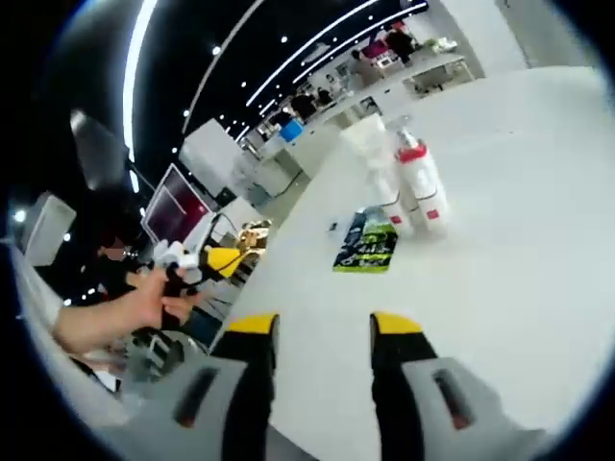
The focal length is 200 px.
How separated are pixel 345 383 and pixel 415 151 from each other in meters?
0.299

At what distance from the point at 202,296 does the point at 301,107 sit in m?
4.850

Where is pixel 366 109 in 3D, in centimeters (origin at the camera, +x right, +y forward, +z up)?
(103.8, 404.4, 268.6)

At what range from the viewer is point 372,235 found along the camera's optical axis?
1.160ft

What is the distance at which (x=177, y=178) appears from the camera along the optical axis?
544 mm

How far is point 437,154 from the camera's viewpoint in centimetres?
39.2

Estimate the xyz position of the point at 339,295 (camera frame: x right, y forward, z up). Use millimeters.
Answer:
(29, 310, -113)

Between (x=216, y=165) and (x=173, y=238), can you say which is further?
(x=216, y=165)

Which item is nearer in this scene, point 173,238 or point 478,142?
point 478,142

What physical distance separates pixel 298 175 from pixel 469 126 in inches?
151.71

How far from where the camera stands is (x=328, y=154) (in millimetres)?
2738

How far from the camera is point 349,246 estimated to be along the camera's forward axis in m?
0.378

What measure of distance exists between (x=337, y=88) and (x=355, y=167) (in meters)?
5.111

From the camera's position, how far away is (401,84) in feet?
5.280

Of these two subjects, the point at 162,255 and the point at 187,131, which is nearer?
the point at 162,255

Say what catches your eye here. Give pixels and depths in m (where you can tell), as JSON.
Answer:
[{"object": "white tabletop", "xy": [519, 288]}, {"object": "green packet", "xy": [368, 243], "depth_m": 0.348}, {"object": "upright bottles", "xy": [412, 186], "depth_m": 0.226}]

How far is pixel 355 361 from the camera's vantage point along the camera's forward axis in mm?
210

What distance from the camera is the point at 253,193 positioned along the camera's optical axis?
425.3 centimetres
